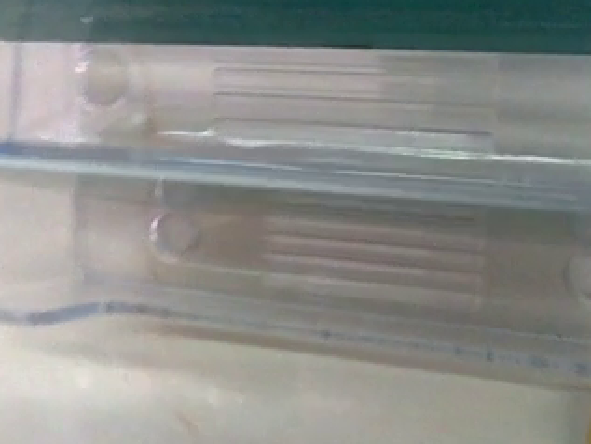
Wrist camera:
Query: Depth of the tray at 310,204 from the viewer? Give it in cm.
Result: 11.0 centimetres
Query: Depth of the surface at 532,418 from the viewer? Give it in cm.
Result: 10.8 centimetres
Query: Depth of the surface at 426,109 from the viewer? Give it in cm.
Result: 10.4 centimetres
